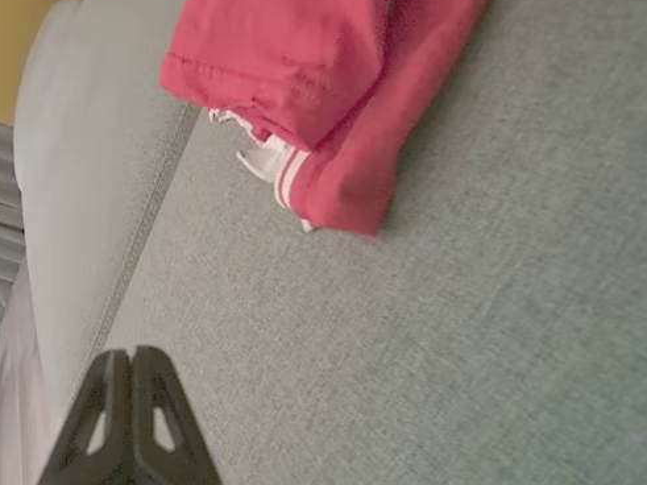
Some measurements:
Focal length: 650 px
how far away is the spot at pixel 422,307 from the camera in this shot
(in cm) 18.5cm, roughly.
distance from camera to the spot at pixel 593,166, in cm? Close to 16.4cm.
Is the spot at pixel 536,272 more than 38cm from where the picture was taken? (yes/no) no
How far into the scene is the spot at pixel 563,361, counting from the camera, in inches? I'd estimate 6.0in.
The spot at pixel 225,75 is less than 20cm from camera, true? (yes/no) no
